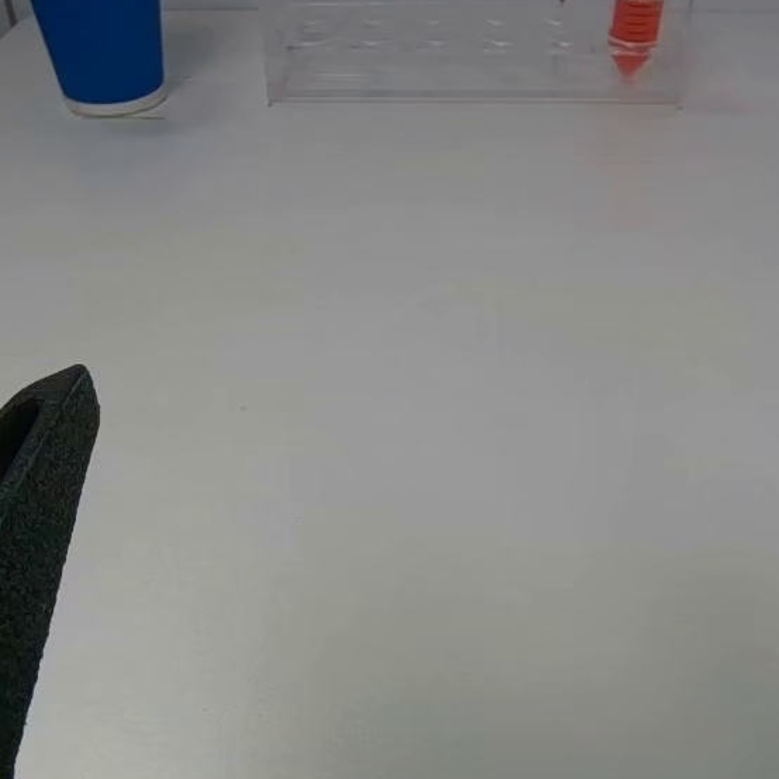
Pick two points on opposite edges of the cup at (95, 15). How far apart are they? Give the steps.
Physical size ≈ 6.5 cm
Edge pixels: (36, 18), (161, 13)
Size in the image = √((161 − 36)² + (18 − 13)²) = 125 px
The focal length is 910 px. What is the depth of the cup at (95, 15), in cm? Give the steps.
Depth = focal length × physical size ÷ size in the image = 910 × 6.5 ÷ 125 = 47.3 cm
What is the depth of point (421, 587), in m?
0.261
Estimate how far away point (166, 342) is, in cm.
35.1
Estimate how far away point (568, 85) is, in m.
0.529
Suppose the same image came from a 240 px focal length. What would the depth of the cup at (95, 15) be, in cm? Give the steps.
Depth = focal length × physical size ÷ size in the image = 240 × 6.5 ÷ 125 = 12.5 cm
